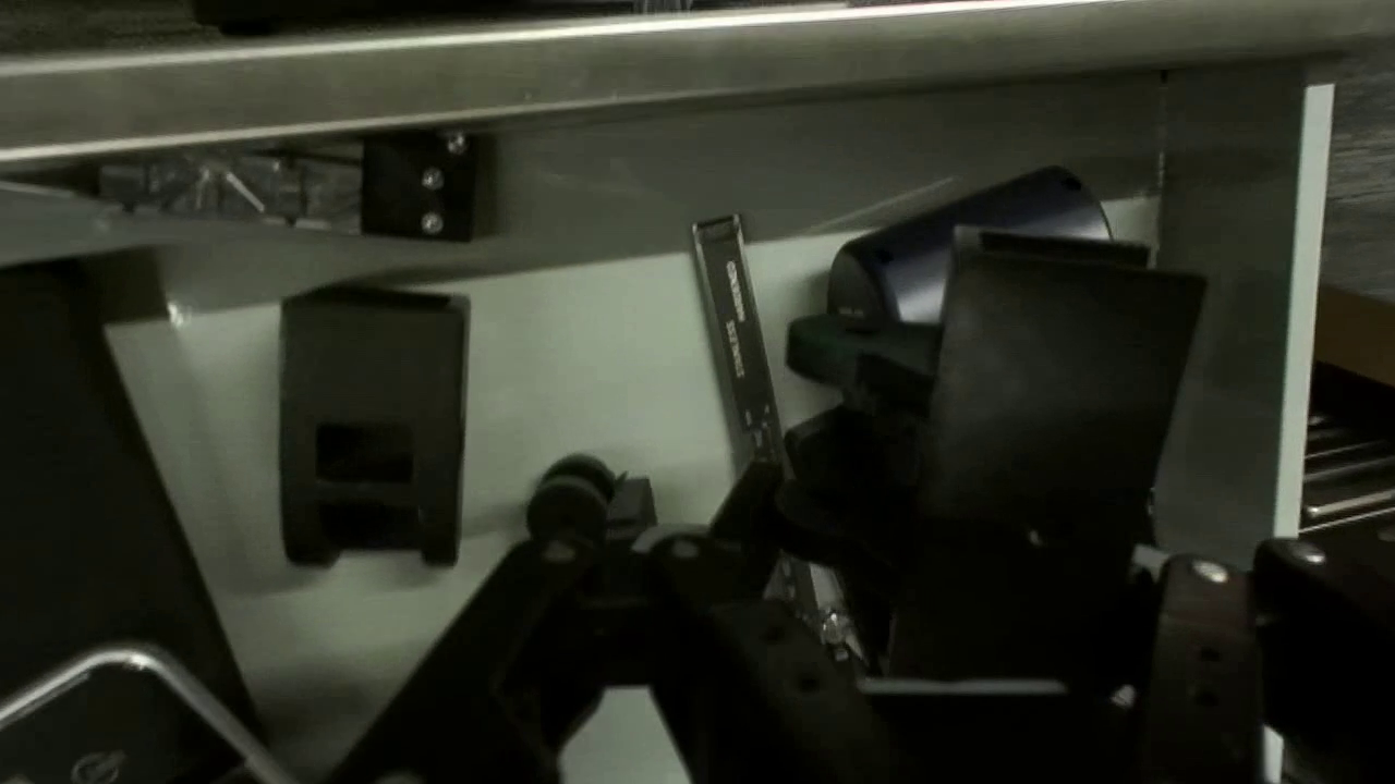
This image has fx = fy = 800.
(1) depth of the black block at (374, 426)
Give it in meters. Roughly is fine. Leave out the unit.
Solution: 0.21
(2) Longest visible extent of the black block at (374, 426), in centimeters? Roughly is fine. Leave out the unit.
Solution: 7
